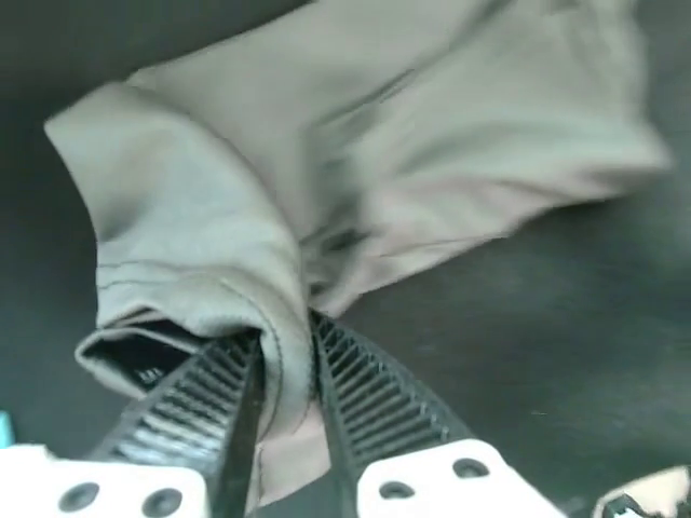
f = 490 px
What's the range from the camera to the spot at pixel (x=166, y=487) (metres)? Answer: The spot at pixel (x=166, y=487) sits 0.073 m from the camera.
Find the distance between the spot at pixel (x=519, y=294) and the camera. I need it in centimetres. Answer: The spot at pixel (x=519, y=294) is at a depth of 24.2 cm.
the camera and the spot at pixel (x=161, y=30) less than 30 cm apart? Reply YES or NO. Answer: YES.
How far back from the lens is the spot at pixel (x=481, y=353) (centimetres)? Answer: The distance from the camera to the spot at pixel (x=481, y=353) is 24.4 cm.
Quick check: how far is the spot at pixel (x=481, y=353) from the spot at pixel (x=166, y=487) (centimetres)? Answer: The spot at pixel (x=166, y=487) lies at a distance from the spot at pixel (x=481, y=353) of about 19.6 cm.
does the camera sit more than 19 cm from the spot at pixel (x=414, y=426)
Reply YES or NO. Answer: NO.
